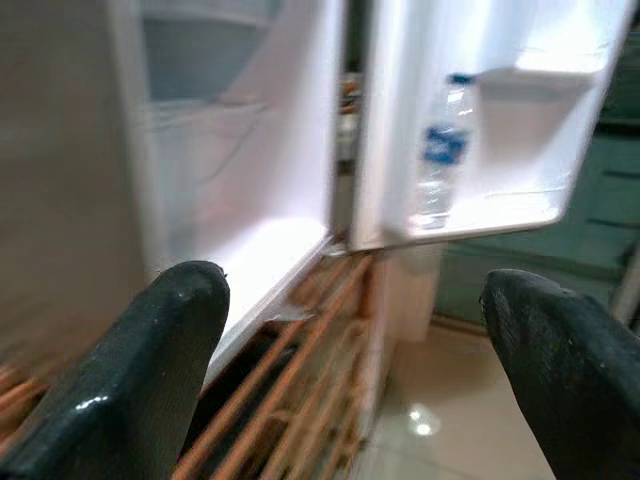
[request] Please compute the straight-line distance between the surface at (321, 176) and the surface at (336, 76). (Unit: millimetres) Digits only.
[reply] 140
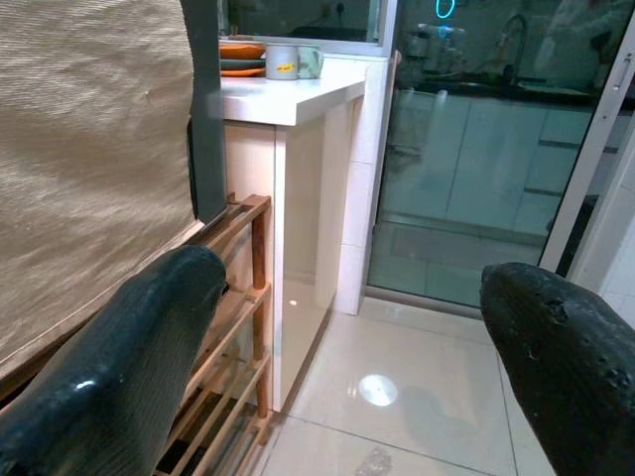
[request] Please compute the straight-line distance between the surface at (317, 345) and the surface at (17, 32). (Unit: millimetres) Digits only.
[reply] 1073
